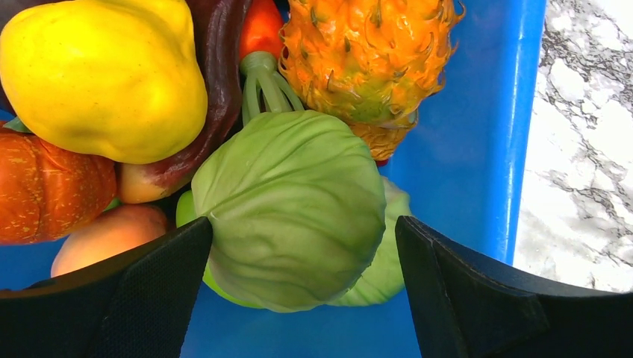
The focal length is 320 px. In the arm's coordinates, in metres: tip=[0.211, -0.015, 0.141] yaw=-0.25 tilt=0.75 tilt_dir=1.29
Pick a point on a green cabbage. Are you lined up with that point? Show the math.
Green cabbage: at (289, 190)
Spot straight below the gripper: (303, 223)
Gap right in the image ≈ -0.005 m
Gap up in the image ≈ 0.017 m
Image right, in the arm's axes = (cos(yaw), sin(yaw)) = (cos(-0.25), sin(-0.25)) = (0.969, -0.247)
Image up, in the arm's axes = (-sin(yaw), cos(yaw)) = (0.247, 0.969)
Move = gap right · image right + gap up · image up = -0.005 · (0.969, -0.247) + 0.017 · (0.247, 0.969) = (-0.001, 0.018) m
Goal = tip + move = (0.211, -0.015) + (-0.001, 0.018) = (0.210, 0.003) m
Length of the move = √((-0.001)² + 0.018²) = 0.018 m
Lined up (within 0.02 m)? 0.018 < 0.02, so yes
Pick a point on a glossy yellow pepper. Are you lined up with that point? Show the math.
Glossy yellow pepper: at (101, 78)
Spot straight below the gripper: (303, 223)
Gap right in the image ≈ -0.073 m
Gap up in the image ≈ 0.060 m
Image right, in the arm's axes = (cos(yaw), sin(yaw)) = (cos(-0.25), sin(-0.25)) = (0.969, -0.247)
Image up, in the arm's axes = (-sin(yaw), cos(yaw)) = (0.247, 0.969)
Move = gap right · image right + gap up · image up = -0.073 · (0.969, -0.247) + 0.060 · (0.247, 0.969) = (-0.056, 0.076) m
Goal = tip + move = (0.211, -0.015) + (-0.056, 0.076) = (0.155, 0.061) m
Length of the move = √((-0.056)² + 0.076²) = 0.094 m
Lined up (within 0.02 m)? 0.094 ≥ 0.02, so no
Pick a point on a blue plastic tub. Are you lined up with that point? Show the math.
Blue plastic tub: at (455, 164)
Spot straight below the gripper: (303, 223)
Gap right in the image ≈ 0.090 m
Gap up in the image ≈ 0.024 m
Image right, in the arm's axes = (cos(yaw), sin(yaw)) = (cos(-0.25), sin(-0.25)) = (0.969, -0.247)
Image up, in the arm's axes = (-sin(yaw), cos(yaw)) = (0.247, 0.969)
Move = gap right · image right + gap up · image up = 0.090 · (0.969, -0.247) + 0.024 · (0.247, 0.969) = (0.093, 0.001) m
Goal = tip + move = (0.211, -0.015) + (0.093, 0.001) = (0.304, -0.014) m
Length of the move = √(0.093² + 0.001²) = 0.093 m
Lined up (within 0.02 m)? 0.093 ≥ 0.02, so no
